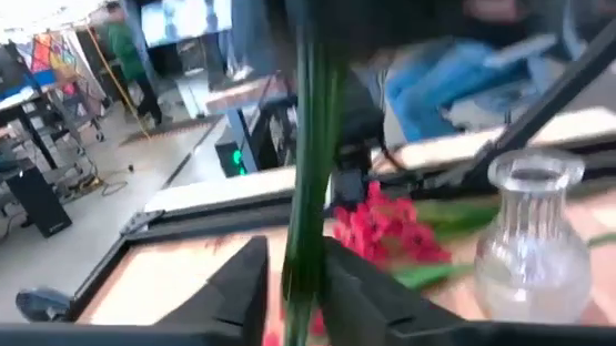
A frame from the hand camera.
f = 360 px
- Do we move right or left to line up with the leaf at pixel column 417, row 277? Reply in plain English.
- Right, no doubt.
- How much distance separates the camera from the leaf at pixel column 417, row 277 in millimetres? Reply in plain English.
- About 341 millimetres from the camera.
